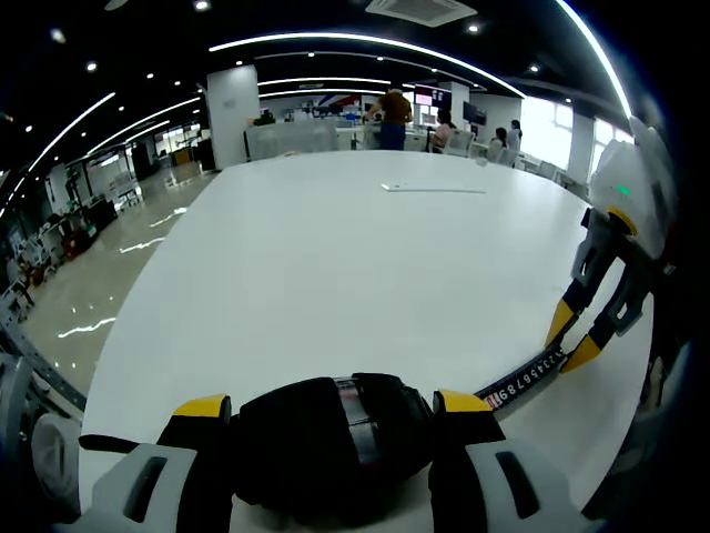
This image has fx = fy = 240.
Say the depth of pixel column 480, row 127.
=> About 3262 mm.
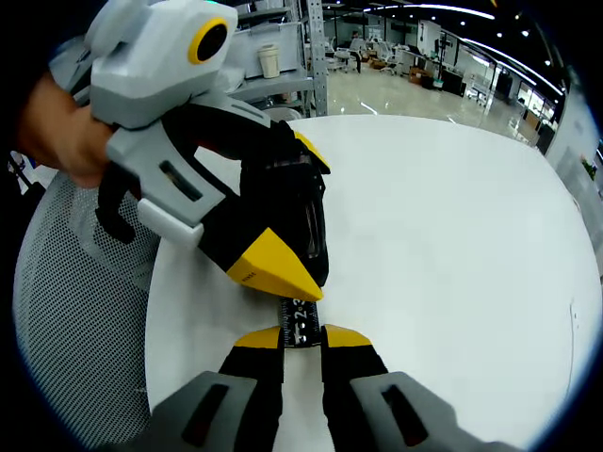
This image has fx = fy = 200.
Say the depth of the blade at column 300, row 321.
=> About 115 mm.
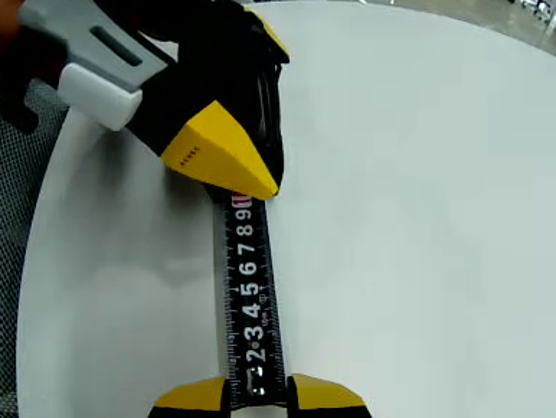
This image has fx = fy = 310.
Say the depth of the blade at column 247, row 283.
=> About 131 mm.
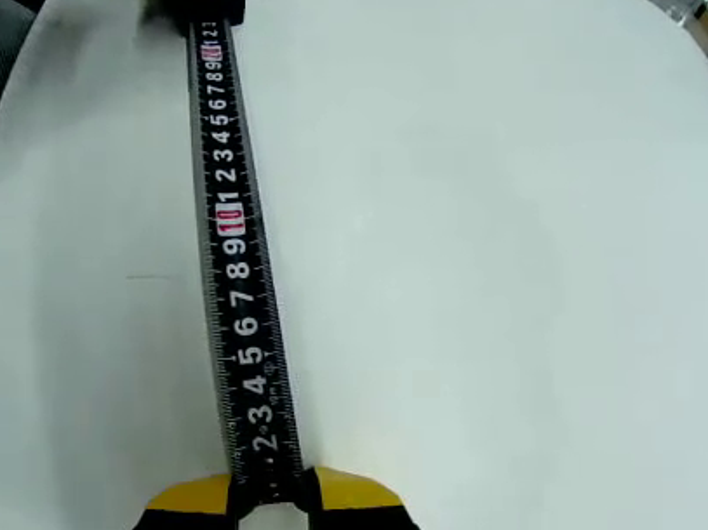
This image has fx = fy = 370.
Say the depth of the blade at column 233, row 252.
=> About 129 mm.
